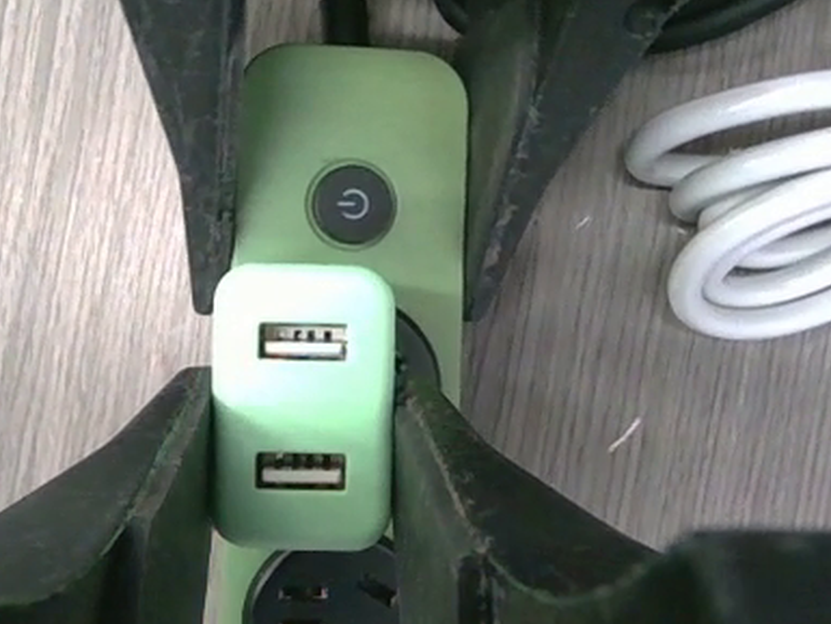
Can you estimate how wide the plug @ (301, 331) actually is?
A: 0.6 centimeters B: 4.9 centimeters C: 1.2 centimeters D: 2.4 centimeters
D

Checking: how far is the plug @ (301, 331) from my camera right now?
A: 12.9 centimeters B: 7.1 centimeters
A

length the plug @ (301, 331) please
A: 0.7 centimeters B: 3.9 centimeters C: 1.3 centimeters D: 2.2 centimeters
B

